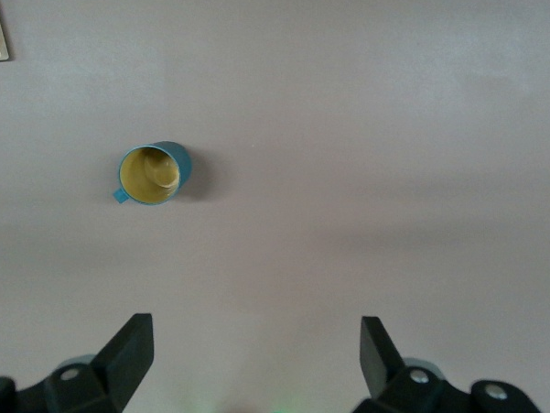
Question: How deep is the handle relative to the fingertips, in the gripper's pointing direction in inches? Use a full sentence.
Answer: The remaining forward travel before the fingers are even with the handle is 14 inches.

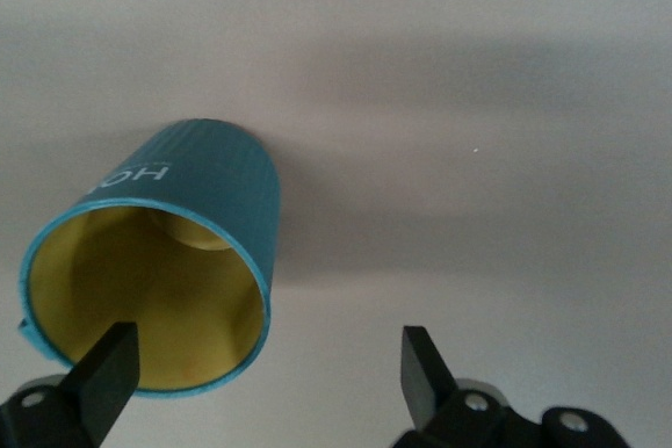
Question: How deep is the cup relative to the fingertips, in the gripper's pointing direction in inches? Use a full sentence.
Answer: The remaining forward travel before the fingers are even with the cup is 3 inches.

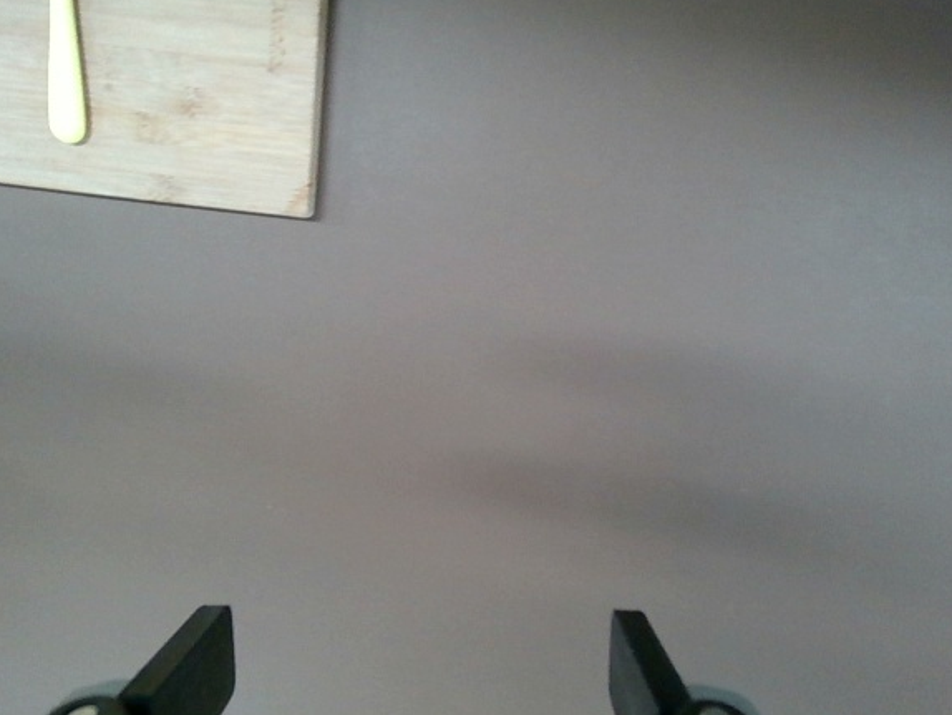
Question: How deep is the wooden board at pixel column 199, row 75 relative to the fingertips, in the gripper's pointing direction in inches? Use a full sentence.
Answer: The remaining forward travel before the fingers are even with the wooden board is 11 inches.

